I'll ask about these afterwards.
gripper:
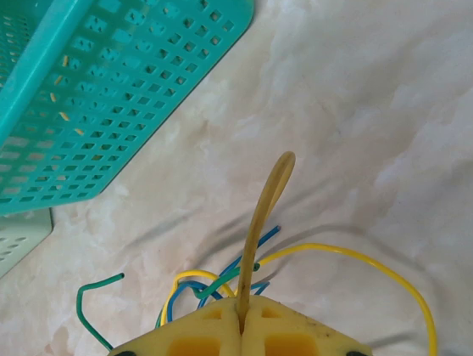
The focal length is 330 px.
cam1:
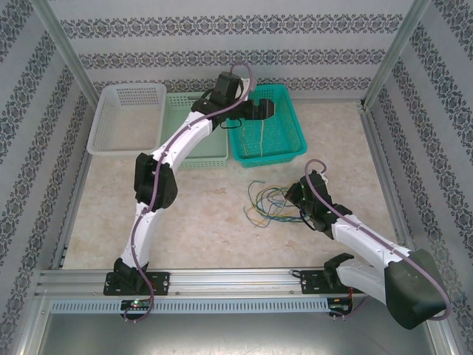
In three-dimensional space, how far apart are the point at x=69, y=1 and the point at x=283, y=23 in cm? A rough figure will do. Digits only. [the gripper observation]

12

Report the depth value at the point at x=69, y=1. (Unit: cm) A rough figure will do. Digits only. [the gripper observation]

12

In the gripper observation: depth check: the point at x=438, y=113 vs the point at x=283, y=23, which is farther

point at x=283, y=23

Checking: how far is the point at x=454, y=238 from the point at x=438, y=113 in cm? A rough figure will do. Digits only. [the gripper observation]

5

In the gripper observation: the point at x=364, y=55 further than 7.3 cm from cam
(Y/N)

Y

